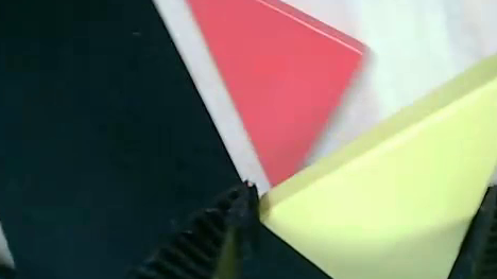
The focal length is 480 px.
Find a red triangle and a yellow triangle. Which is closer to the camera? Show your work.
Red triangle: pixel (263, 60), depth ≈ 16.6 cm
Yellow triangle: pixel (406, 209), depth ≈ 11.7 cm
Comparison: 11.7 < 16.6
Closer: yellow triangle
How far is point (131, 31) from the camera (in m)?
0.167
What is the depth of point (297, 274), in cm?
22.0
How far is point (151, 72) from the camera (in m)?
0.174
